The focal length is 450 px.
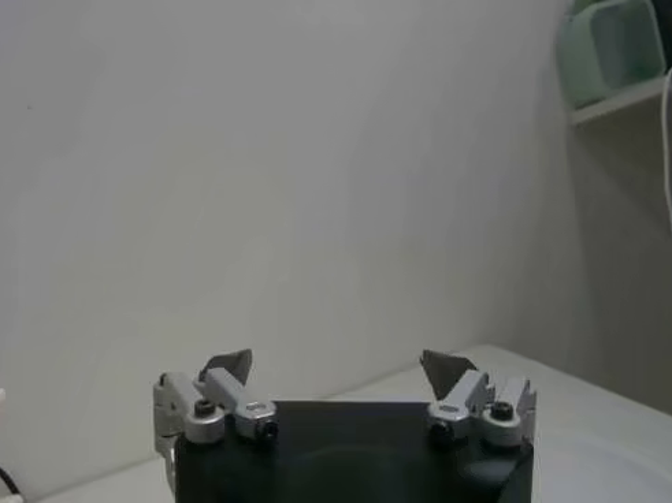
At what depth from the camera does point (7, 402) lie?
1.725ft

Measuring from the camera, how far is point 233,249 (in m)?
0.579

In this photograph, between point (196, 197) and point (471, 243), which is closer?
point (196, 197)

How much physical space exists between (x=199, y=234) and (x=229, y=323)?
12.2 centimetres

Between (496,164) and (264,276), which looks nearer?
(264,276)

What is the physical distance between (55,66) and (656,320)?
0.944 metres

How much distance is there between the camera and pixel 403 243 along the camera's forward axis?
63.3 cm

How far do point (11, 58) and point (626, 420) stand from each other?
755mm

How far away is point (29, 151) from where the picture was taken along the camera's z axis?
1.723 ft

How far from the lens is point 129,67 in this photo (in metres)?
0.548

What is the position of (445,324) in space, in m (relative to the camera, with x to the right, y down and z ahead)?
(0.157, 0.106, 0.653)

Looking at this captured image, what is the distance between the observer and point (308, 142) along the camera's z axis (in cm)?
59.8

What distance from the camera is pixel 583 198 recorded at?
0.697 meters

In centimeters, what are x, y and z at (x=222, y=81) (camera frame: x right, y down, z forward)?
(-14.7, -22.0, 57.2)

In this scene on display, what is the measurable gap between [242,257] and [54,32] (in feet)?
1.177

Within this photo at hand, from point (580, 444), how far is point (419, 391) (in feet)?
0.679

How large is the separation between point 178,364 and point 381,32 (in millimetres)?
522

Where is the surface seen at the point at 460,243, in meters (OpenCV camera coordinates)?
(0.179, -0.011, 0.654)

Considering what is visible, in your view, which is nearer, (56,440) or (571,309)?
(56,440)

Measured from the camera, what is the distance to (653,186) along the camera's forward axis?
72.7cm

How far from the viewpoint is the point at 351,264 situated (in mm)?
616

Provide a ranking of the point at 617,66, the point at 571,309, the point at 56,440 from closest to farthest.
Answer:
the point at 56,440 < the point at 617,66 < the point at 571,309

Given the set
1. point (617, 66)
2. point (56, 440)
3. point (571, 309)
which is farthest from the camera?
point (571, 309)
